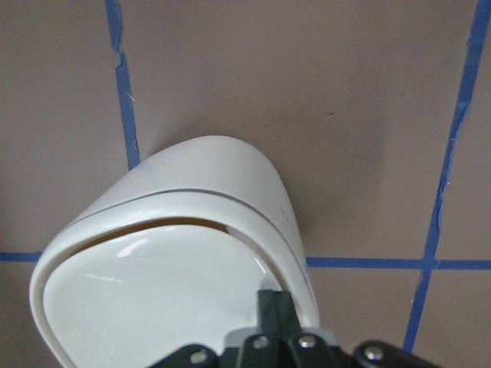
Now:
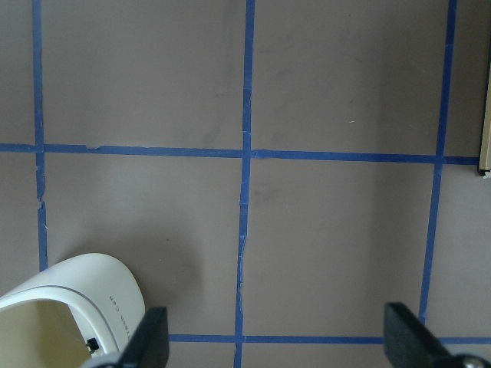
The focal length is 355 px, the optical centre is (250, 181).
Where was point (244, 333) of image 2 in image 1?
[437, 257]
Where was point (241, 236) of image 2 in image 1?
[460, 104]
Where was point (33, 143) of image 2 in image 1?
out of view
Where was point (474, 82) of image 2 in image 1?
out of view
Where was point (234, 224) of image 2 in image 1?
[451, 82]
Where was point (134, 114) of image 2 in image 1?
out of view
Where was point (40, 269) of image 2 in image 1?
[129, 166]
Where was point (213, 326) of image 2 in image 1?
[392, 246]
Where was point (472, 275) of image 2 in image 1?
out of view
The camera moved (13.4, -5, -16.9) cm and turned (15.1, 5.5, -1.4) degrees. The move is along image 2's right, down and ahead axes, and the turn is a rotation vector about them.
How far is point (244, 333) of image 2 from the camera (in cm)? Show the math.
Same point in image 1: (437, 257)
Lens distortion: small
Without the rotation = (437, 257) rotated by (-15.1, -5.5, 1.4) degrees = (408, 362)
Parallax in x = 408 - 244 = 164 px
Pixels from centre = 408 - 250 = 158 px
Depth = (focal length · move right - pixels from centre · move ahead) / parallax = (355 · 13.4 - 158 · (-16.9)) / 164 = (4757 - (-2670.2)) / 164 = 7427.2 / 164 = 45.3 cm
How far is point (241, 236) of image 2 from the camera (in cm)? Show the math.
Same point in image 1: (460, 104)
Lens distortion: small
Without the rotation = (460, 104) rotated by (-15.1, -5.5, 1.4) degrees = (413, 205)
Parallax in x = 413 - 241 = 172 px
Pixels from centre = 413 - 250 = 163 px
Depth = (focal length · move right - pixels from centre · move ahead) / parallax = (355 · 13.4 - 163 · (-16.9)) / 172 = (4757 - (-2754.7)) / 172 = 7511.7 / 172 = 43.7 cm
